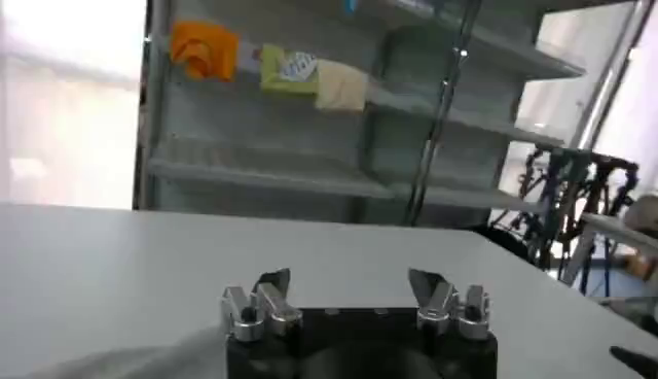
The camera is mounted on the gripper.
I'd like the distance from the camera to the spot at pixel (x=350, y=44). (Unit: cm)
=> That's 154.1 cm.
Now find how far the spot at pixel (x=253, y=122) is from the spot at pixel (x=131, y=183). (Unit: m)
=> Best guess: 0.654 m.
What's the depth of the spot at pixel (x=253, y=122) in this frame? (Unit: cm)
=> I'd estimate 147.4 cm.
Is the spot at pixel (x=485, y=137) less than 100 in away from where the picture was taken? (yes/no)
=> Yes.
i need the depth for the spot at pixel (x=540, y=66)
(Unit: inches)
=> The depth is 66.1 in.
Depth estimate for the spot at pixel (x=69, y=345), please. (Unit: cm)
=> Around 28.5 cm.
